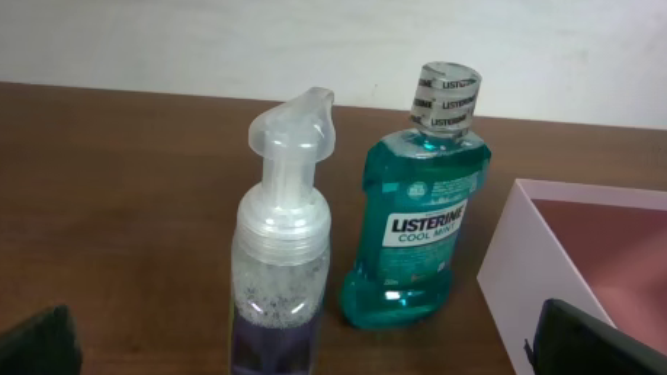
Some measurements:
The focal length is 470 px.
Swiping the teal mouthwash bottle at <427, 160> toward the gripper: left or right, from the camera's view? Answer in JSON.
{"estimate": "left"}
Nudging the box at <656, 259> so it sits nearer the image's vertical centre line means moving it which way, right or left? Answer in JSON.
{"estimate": "left"}
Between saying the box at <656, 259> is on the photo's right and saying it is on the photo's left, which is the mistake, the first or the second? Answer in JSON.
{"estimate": "the second"}
